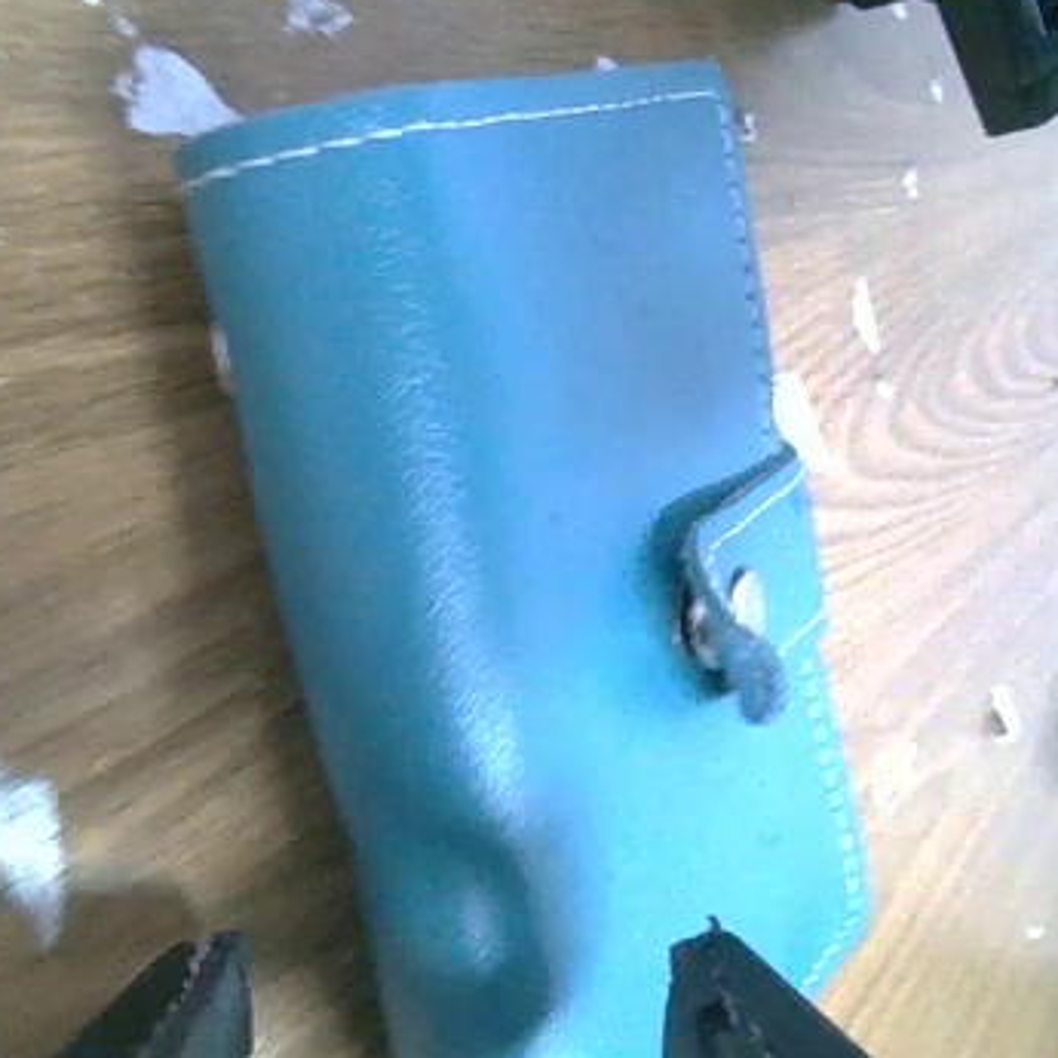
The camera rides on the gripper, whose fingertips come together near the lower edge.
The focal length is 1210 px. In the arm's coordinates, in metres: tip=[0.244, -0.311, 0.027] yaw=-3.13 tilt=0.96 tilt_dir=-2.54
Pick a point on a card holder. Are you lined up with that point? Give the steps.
Card holder: at (535, 495)
Going straight down, the gripper lands at: (421, 1005)
Gap right in the image ≈ 0.006 m
Gap up in the image ≈ 0.041 m
Image right, in the arm's axes = (cos(yaw), sin(yaw)) = (cos(-3.13), sin(-3.13)) = (-1.000, -0.012)
Image up, in the arm's axes = (-sin(yaw), cos(yaw)) = (0.012, -1.000)
Move = gap right · image right + gap up · image up = 0.006 · (-1.000, -0.012) + 0.041 · (0.012, -1.000) = (-0.006, -0.041) m
Target = tip + move = (0.244, -0.311) + (-0.006, -0.041) = (0.238, -0.352) m
Length of the move = √((-0.006)² + (-0.041)²) = 0.041 m
Lined up (within 0.02 m)? 0.041 ≥ 0.02, so no
